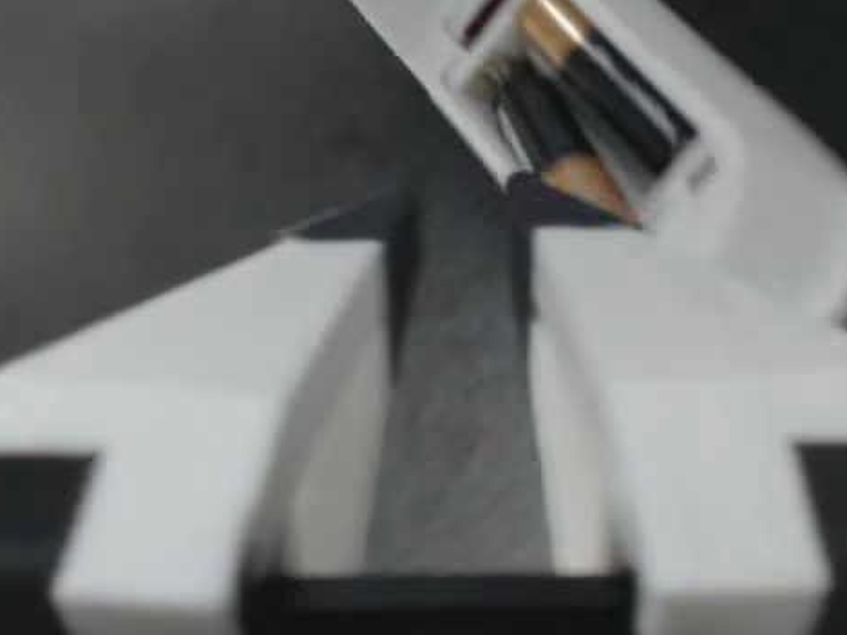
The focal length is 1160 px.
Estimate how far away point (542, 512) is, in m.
0.243
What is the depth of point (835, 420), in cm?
6.2
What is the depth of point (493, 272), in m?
0.258
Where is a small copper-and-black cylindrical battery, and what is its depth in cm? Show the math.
Position in the image: (563, 37)
Opposite edges: (579, 102), (625, 58)
Size in the image = √((625 − 579)² + (102 − 58)²) = 64 px
True size ≈ 1.2 cm
Depth = focal length × true size / size in the image = 1160 × 1.2 / 64 = 21.8 cm
